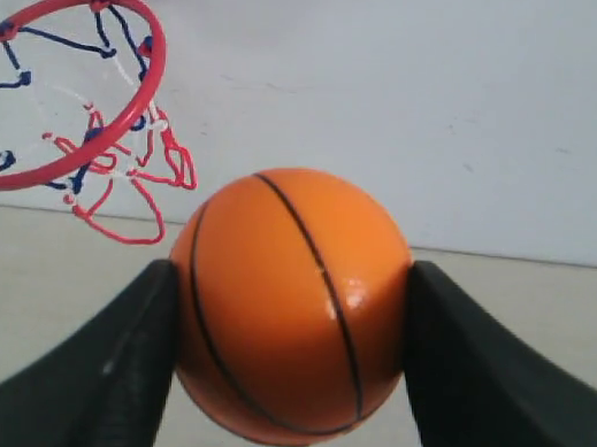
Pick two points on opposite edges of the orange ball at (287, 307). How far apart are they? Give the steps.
Actual span ≈ 4.3 cm
Opposite edges: (182, 314), (403, 301)
Apparent span = √((403 - 182)² + (314 - 301)²) = 221 px
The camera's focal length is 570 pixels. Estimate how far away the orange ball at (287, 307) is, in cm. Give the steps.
Distance from the camera = focal length · actual span / apparent span = 570 · 4.3 / 221 = 11.1 cm
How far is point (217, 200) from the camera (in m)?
0.12
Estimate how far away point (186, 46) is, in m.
0.29
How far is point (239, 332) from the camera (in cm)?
10.3
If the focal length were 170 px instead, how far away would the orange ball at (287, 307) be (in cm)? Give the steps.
Distance from the camera = focal length · actual span / apparent span = 170 · 4.3 / 221 = 3.3 cm
